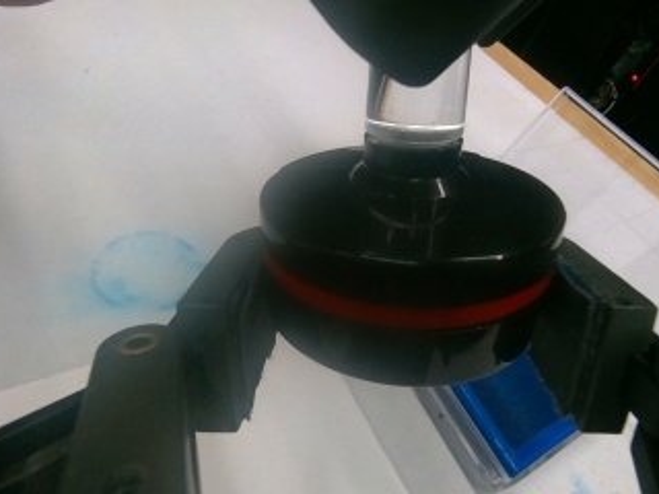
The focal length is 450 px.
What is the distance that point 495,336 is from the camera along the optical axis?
7.7cm

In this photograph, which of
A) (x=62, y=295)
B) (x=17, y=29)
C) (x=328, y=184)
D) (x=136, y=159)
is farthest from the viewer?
(x=17, y=29)

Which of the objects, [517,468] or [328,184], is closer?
[328,184]

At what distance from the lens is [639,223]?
0.325 meters

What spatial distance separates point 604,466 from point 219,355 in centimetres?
20.3

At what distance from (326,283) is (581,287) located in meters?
0.044

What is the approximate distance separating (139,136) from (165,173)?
34mm

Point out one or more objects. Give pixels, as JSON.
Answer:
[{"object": "clear stem", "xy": [417, 101]}, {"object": "red ring", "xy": [410, 318]}]

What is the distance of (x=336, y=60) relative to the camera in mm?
381

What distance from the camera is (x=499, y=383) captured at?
0.191 m

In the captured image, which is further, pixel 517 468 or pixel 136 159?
pixel 136 159

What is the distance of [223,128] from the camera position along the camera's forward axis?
28.7cm

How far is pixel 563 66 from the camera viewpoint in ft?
5.054

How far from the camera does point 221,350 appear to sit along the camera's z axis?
0.071 m

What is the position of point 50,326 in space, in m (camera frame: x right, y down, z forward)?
(-0.109, 0.031, 0.182)

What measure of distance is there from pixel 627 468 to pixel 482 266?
0.193 metres

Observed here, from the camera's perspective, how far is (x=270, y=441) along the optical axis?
0.170 meters

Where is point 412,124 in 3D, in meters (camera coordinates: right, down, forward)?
(0.015, -0.022, 0.080)
